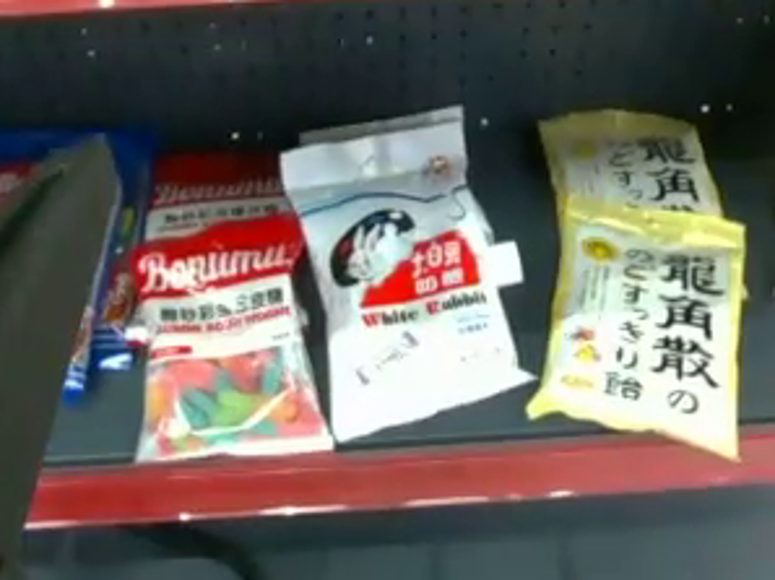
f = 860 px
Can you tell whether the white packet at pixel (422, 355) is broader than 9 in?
no
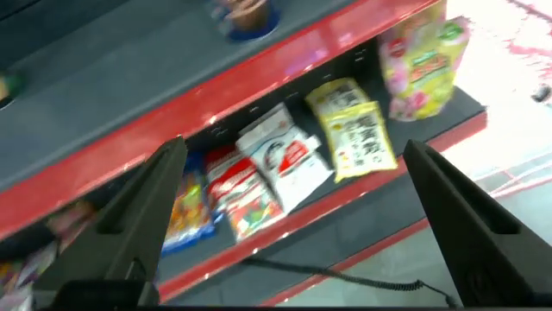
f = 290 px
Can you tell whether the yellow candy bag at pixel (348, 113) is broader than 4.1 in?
yes
